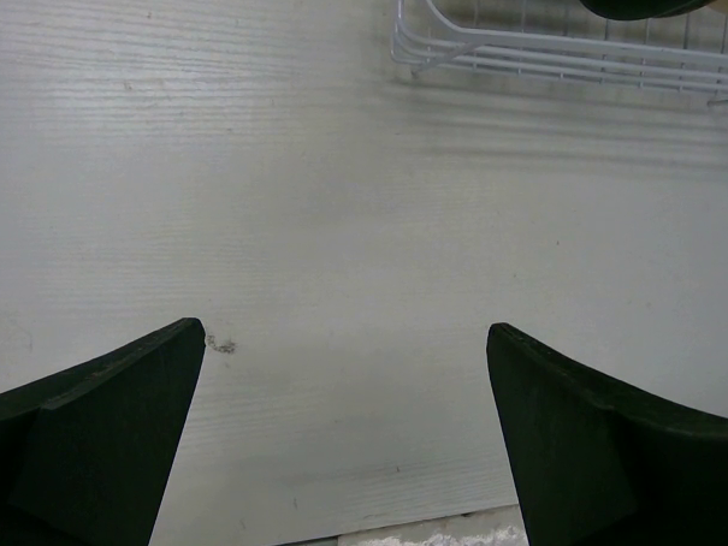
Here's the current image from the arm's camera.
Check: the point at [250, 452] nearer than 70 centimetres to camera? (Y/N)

Y.

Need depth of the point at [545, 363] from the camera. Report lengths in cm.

Roughly 10.5 centimetres.

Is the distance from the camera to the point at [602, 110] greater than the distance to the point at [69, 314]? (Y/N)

Y.

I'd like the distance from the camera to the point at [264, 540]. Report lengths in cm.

Estimated at 30.9 centimetres.

